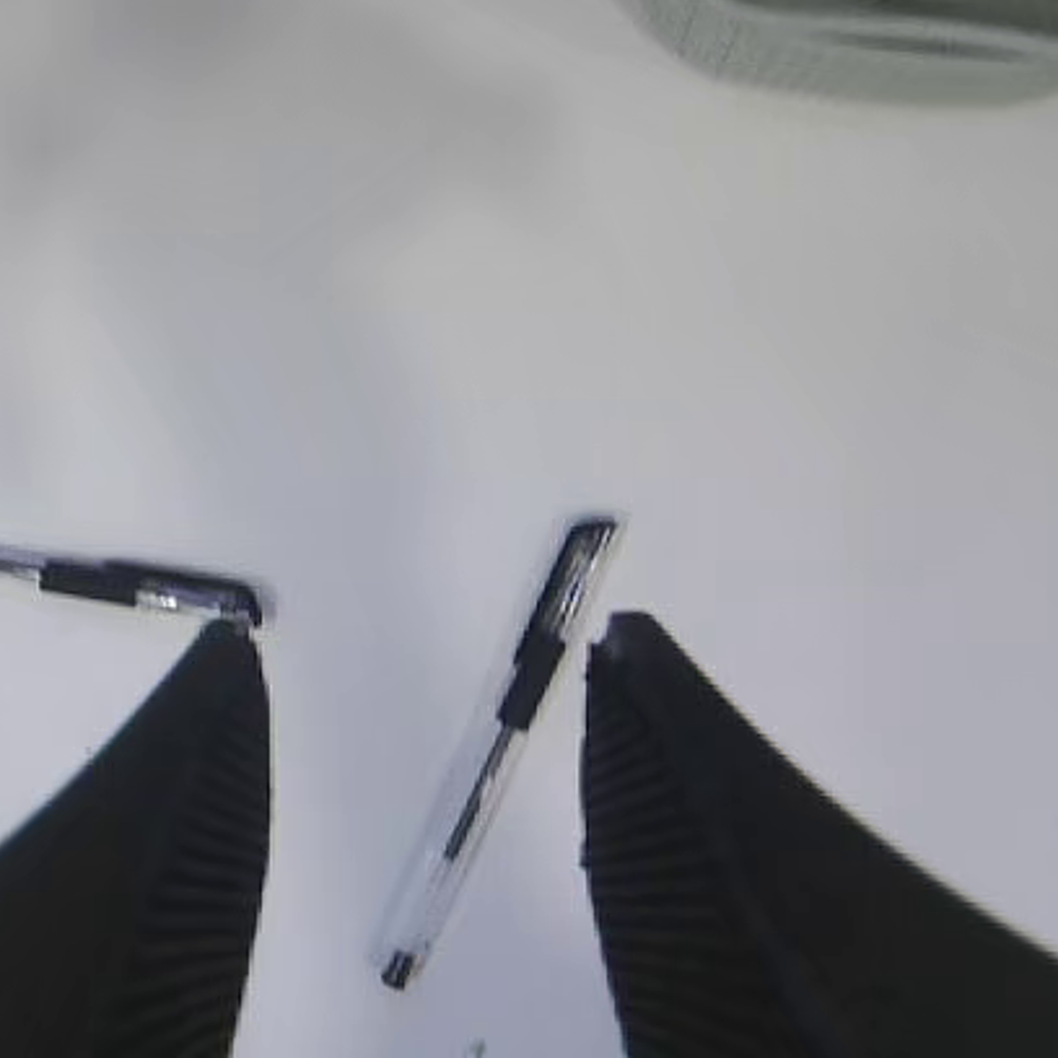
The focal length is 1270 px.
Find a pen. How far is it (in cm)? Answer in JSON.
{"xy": [473, 787], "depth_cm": 37.9}
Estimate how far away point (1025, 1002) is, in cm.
6.2
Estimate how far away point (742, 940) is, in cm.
6.9
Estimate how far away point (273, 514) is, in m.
0.39
